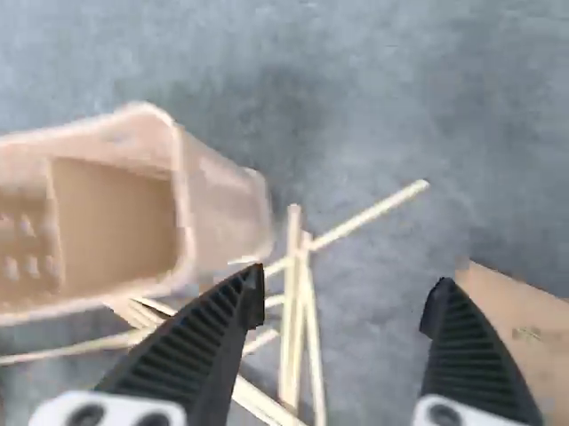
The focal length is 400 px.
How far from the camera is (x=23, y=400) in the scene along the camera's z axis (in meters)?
0.337

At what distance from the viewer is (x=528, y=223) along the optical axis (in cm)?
27.5

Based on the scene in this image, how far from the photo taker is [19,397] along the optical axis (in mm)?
338

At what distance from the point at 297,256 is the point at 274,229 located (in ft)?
0.091

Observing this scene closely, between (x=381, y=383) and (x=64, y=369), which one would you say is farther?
(x=64, y=369)

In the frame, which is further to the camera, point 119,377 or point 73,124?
point 73,124

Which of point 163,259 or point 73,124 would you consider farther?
point 73,124

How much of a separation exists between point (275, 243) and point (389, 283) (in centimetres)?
9.0

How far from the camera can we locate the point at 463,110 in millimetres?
289

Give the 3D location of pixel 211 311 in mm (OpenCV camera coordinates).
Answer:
(-22, 26, 107)

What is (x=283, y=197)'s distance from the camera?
30.9cm

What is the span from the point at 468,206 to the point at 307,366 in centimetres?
16.4

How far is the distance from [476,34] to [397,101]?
0.073 metres

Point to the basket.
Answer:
[98,221]

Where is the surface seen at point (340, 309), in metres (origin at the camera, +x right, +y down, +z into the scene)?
(0.035, 0.071, 0.295)

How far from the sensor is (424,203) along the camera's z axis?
0.949ft

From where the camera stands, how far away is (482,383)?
8.3 centimetres

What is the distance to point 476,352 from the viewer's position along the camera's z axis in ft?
0.300
